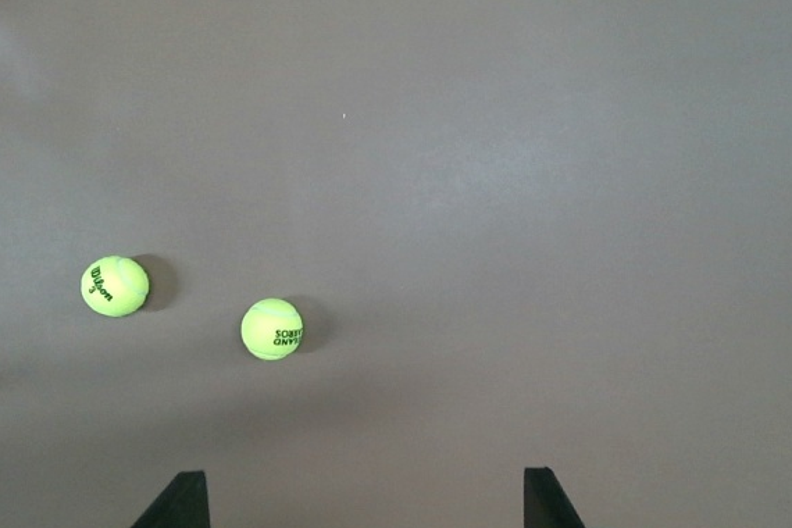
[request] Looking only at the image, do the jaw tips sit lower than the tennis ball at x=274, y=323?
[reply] Yes.
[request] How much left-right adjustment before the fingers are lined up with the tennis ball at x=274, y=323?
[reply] Close to 12.5cm to the left.
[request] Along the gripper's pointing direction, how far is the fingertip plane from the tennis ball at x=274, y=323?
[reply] The tennis ball at x=274, y=323: 42.4cm.
